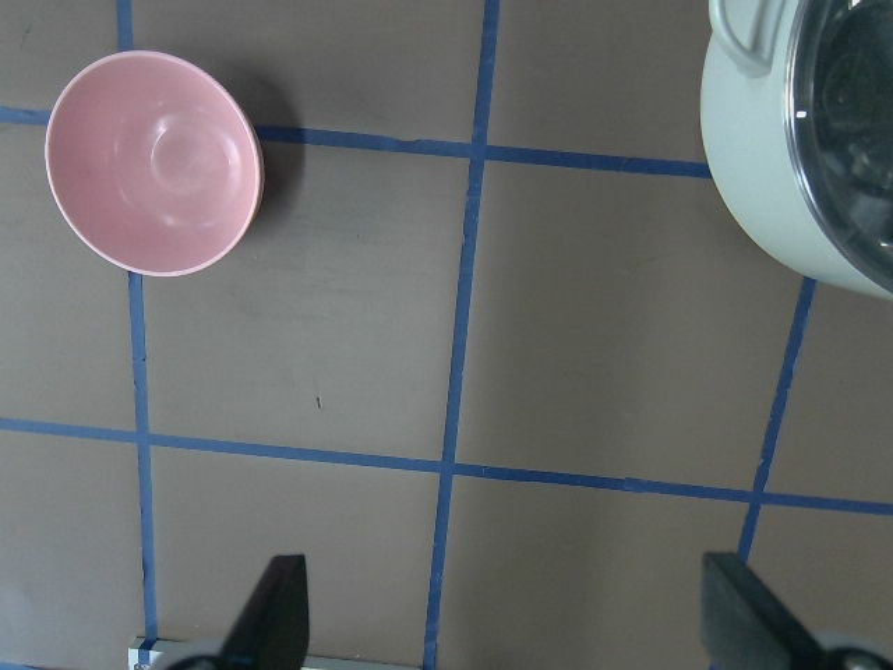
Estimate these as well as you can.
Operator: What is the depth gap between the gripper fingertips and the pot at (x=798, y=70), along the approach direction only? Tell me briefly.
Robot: 0.158 m more.
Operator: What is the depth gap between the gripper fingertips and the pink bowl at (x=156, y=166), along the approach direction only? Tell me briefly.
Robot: 0.292 m more.
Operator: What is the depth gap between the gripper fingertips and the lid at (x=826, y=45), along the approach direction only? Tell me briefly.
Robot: 0.168 m more.
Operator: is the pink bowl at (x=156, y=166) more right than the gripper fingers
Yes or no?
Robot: No
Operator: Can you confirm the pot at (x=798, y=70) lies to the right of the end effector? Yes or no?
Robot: Yes
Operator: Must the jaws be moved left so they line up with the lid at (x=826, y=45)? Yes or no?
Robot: No
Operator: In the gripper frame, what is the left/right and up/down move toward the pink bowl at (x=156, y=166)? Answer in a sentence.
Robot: It's 0.211 m to the left and 0.143 m up.
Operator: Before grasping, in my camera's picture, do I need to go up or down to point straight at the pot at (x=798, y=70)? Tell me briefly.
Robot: Direction: up.
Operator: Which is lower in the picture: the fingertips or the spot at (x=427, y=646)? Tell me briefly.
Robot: In the picture, the spot at (x=427, y=646) appears lower than the fingertips.
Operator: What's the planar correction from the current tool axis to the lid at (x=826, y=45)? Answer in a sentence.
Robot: To center the lid at (x=826, y=45) on the tool axis, the gripper moves 0.169 m to the right and 0.182 m up.
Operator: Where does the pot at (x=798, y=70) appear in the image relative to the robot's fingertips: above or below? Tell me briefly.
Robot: The pot at (x=798, y=70) appears above the robot's fingertips in the image.
